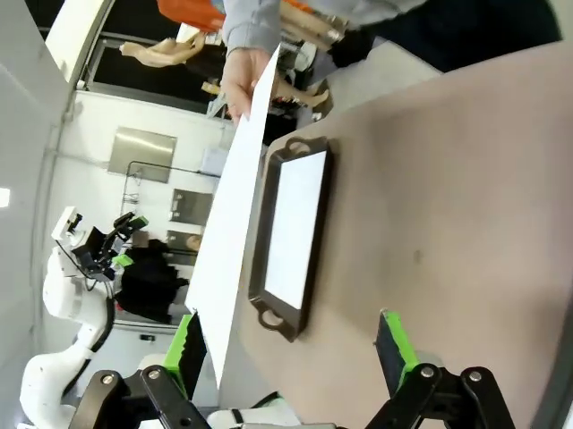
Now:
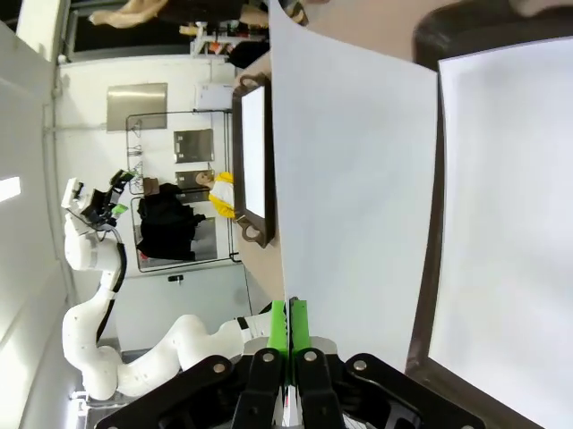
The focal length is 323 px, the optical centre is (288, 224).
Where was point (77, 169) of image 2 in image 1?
[69, 201]
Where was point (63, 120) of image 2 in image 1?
[66, 146]
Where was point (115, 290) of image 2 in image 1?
[93, 350]
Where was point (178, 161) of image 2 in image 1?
[172, 219]
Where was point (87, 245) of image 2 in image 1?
[71, 290]
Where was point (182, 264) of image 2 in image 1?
[156, 325]
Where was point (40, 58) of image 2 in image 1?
[61, 76]
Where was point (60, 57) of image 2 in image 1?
[79, 82]
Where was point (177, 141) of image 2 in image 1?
[176, 199]
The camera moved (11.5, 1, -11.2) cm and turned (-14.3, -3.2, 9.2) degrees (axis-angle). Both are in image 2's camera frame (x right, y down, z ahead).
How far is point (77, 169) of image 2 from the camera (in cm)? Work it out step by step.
Match in image 1: (69, 201)
Lens distortion: too large to triangulate
Depth by eye: about 376.1 cm
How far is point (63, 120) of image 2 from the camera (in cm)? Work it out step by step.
Match in image 1: (66, 146)
Lens distortion: too large to triangulate
Depth by eye: about 352.3 cm
